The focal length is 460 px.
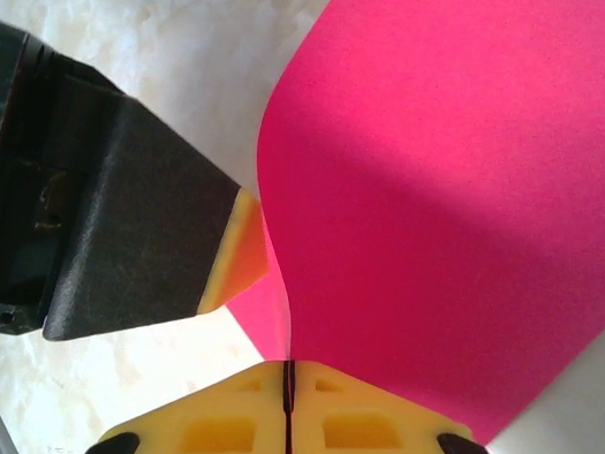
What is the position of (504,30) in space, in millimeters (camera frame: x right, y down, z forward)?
(54, -53, 121)

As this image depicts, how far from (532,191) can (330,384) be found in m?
0.071

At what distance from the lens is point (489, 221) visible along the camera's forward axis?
0.118 meters

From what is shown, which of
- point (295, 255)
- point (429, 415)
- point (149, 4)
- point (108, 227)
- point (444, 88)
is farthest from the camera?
point (149, 4)

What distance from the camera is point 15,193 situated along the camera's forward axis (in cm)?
9.5

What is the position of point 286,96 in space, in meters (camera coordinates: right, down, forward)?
(-0.006, -0.048, 0.164)

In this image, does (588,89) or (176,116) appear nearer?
(588,89)

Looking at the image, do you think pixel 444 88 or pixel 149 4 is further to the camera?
pixel 149 4

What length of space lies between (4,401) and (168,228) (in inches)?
10.30

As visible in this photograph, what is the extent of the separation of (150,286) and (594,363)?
10.4 centimetres

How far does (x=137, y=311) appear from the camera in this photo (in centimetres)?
11.1

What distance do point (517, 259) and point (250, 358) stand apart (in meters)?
0.097

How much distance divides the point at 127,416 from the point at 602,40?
222 mm

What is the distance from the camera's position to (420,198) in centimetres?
12.9

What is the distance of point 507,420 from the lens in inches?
4.40

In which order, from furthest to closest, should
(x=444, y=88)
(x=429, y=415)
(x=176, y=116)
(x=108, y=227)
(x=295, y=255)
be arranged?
(x=176, y=116) → (x=295, y=255) → (x=444, y=88) → (x=108, y=227) → (x=429, y=415)

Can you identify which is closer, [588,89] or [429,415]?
[429,415]

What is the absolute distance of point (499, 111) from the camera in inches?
4.69

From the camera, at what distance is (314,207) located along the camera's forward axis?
0.496 ft

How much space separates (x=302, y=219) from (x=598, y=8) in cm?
9.8

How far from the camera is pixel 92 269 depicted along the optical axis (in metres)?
0.103

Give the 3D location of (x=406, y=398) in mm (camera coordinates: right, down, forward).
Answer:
(28, 47, 125)

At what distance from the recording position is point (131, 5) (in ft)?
0.781
